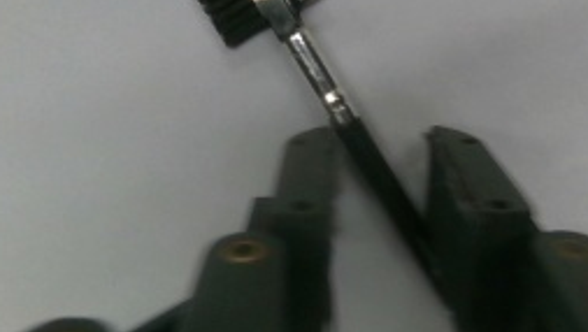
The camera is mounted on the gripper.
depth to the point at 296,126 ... 0.105 meters
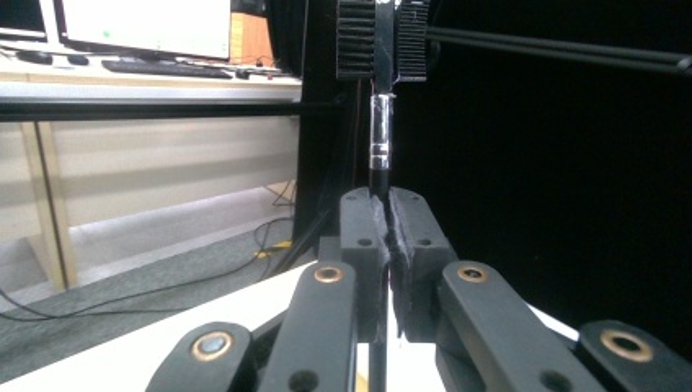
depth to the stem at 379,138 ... 0.103 meters
